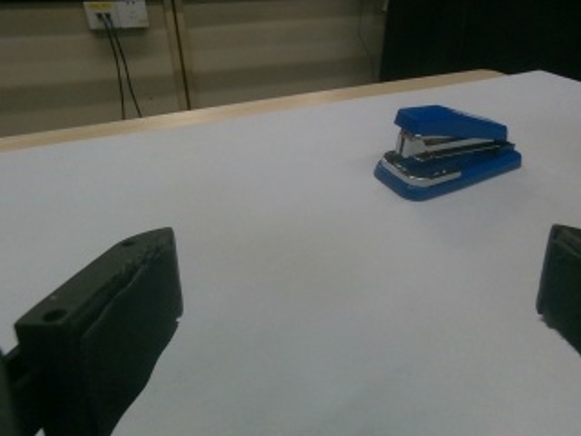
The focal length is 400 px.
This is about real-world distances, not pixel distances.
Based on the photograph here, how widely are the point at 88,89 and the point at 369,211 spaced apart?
4.161ft

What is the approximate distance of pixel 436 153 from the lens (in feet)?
0.991

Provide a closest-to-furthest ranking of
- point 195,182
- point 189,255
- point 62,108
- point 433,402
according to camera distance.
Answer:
point 433,402, point 189,255, point 195,182, point 62,108

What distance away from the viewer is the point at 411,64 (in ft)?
4.461

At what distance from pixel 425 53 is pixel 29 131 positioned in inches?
50.12

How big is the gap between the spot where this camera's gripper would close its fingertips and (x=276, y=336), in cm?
10.2

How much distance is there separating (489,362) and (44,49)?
1387mm

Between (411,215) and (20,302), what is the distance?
0.242 m

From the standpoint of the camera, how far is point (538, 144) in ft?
1.233

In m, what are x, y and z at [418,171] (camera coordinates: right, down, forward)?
(0.099, -0.036, 0.297)

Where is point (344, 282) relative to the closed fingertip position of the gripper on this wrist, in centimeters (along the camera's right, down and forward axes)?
(1.3, 3.0, 11.3)

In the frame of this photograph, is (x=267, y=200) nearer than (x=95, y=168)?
Yes

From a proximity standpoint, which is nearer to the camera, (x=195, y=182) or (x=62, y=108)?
(x=195, y=182)

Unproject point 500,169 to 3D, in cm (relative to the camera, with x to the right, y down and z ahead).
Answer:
(17.9, -4.1, 32.3)

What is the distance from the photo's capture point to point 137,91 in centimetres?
137.5

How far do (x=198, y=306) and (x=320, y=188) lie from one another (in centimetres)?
13.9

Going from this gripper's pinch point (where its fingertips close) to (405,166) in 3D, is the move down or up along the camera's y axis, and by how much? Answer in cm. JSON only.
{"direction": "up", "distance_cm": 4.8}

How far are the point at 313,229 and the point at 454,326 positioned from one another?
0.109 meters

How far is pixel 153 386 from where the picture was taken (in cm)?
17.7

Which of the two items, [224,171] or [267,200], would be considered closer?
[267,200]

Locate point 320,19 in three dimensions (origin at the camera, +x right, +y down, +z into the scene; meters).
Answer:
(0.123, -0.802, 1.579)

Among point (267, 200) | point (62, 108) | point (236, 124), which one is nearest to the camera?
point (267, 200)

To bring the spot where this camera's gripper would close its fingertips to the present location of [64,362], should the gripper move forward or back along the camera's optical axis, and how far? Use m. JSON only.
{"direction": "back", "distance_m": 0.052}

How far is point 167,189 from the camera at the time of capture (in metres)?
0.308

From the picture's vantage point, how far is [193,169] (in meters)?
0.334

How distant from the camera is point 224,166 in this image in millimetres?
338

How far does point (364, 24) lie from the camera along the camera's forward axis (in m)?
1.689
